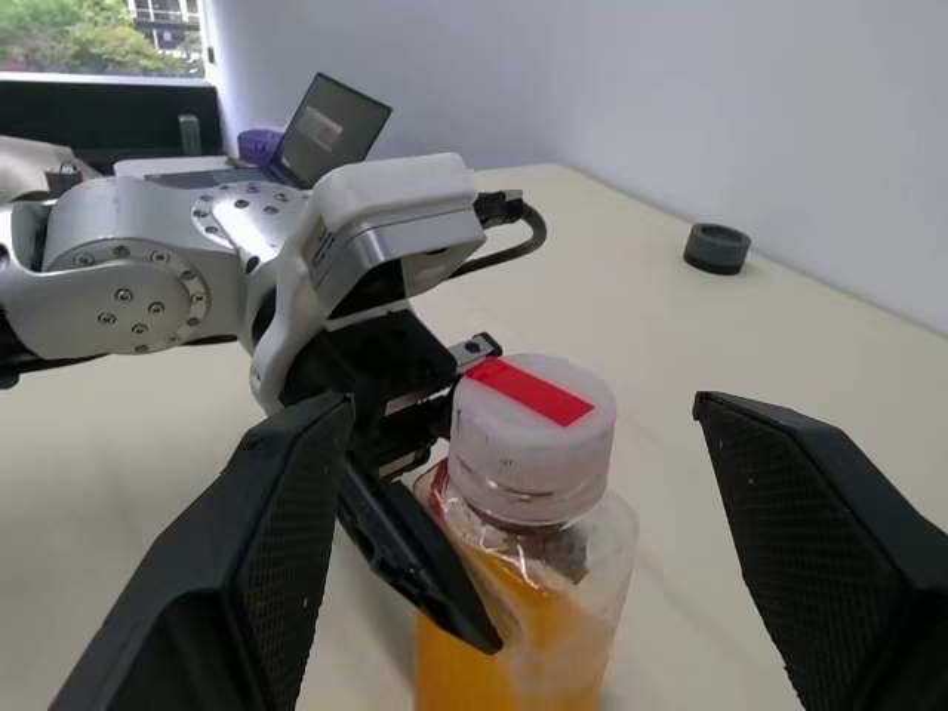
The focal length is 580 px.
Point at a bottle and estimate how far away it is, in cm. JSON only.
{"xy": [519, 496], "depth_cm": 13.1}
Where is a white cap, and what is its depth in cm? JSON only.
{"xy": [522, 467], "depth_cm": 12.7}
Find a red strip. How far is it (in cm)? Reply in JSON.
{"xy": [525, 388], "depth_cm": 14.2}
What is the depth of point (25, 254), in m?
0.198
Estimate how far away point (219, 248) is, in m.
0.214
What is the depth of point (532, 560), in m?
0.136
